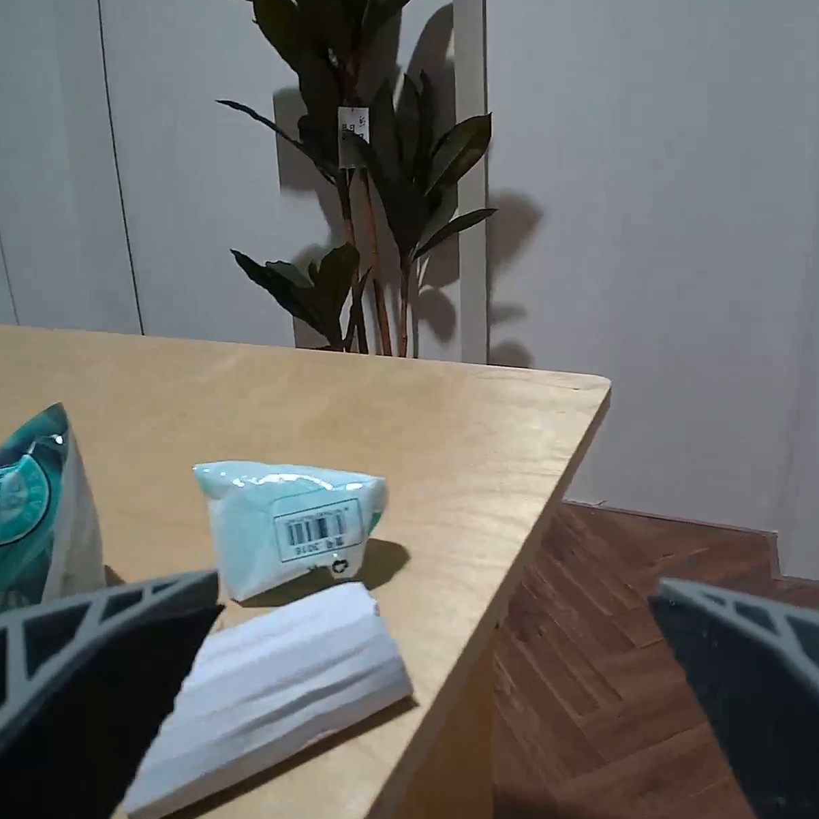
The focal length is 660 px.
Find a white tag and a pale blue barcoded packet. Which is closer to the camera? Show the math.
White tag: at (351, 119), depth ≈ 137.0 cm
Pale blue barcoded packet: at (285, 522), depth ≈ 27.7 cm
Comparison: 27.7 < 137.0
Closer: pale blue barcoded packet
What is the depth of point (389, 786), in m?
0.196
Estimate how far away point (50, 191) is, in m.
2.035
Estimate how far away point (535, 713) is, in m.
1.145
